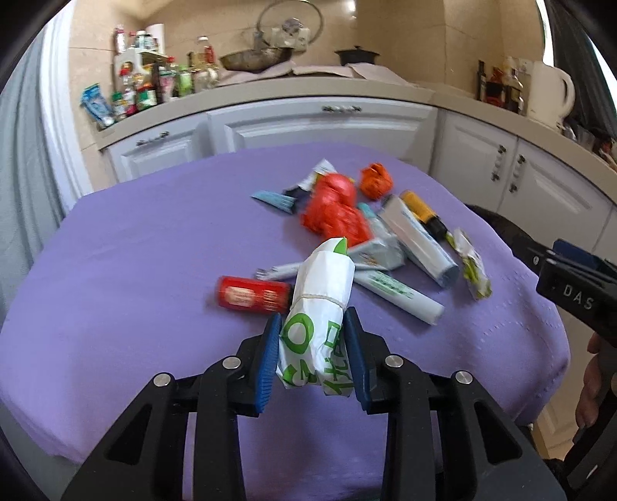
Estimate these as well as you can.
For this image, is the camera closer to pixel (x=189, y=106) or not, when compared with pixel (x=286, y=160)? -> no
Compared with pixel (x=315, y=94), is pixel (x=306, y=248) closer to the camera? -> yes
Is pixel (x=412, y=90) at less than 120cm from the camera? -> yes
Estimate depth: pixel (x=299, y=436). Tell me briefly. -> Estimated at 10.0cm.
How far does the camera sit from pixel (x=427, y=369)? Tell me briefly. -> Depth: 12.4cm.
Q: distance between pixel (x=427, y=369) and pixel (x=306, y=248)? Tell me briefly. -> 14.4cm
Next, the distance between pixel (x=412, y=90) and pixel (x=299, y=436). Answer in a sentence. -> That's roughly 92.9cm.
